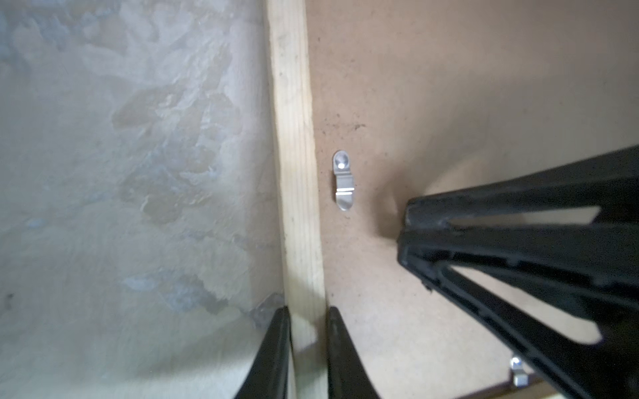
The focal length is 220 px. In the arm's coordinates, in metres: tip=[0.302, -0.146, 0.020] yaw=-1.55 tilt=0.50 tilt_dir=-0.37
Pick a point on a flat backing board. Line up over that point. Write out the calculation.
Flat backing board: pixel (449, 103)
Spot straight below the gripper: (305, 321)
Error right in the image ≈ 0.079 m
Error up in the image ≈ 0.093 m
Image right, in the arm's axes = (cos(yaw), sin(yaw)) = (cos(-1.55), sin(-1.55)) = (0.021, -1.000)
Image up, in the arm's axes = (-sin(yaw), cos(yaw)) = (1.000, 0.021)
Move = error right * image right + error up * image up = 0.079 * (0.021, -1.000) + 0.093 * (1.000, 0.021) = (0.095, -0.077) m
Target = tip + move = (0.302, -0.146) + (0.095, -0.077) = (0.397, -0.223) m
Distance to move = sqrt(0.095^2 + (-0.077)^2) = 0.122 m
Lined up before the move (within 0.02 m)? 0.122 >= 0.02, so no
